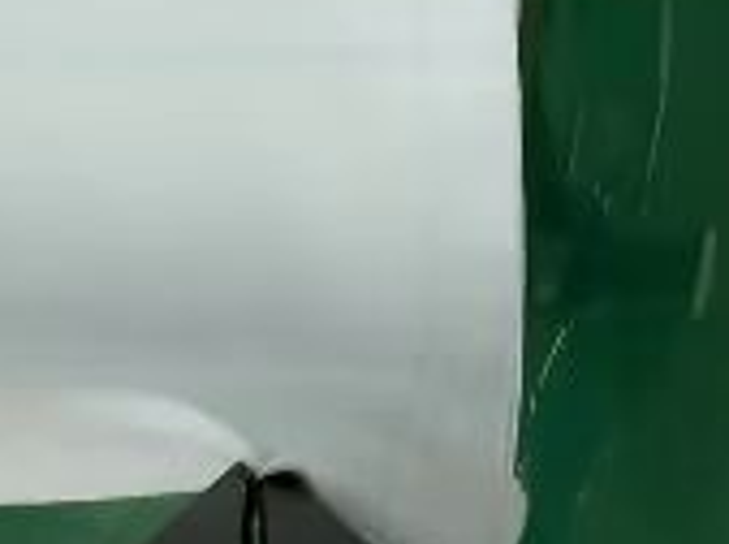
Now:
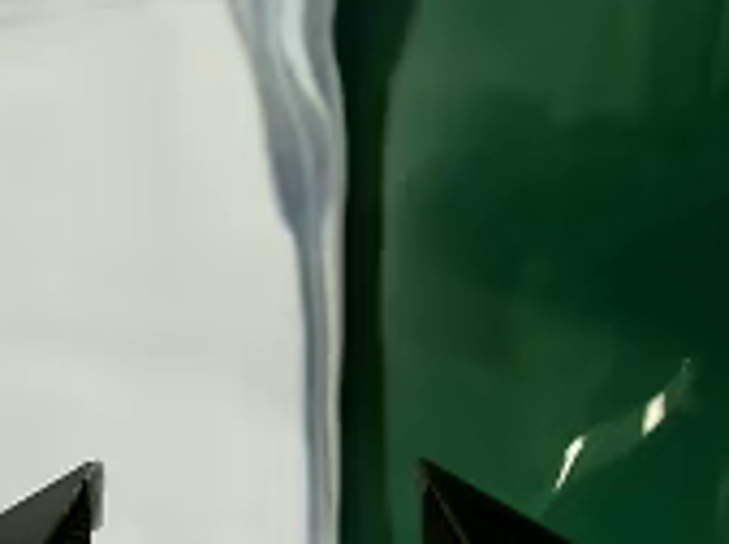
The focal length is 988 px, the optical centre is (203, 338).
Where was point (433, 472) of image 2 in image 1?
on the gripper
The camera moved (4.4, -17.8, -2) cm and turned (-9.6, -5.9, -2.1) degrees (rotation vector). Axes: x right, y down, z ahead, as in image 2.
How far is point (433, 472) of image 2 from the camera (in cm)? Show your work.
Same point in image 1: it moves with the camera, so can't triangulate
Depth by eye ≈ 16.0 cm
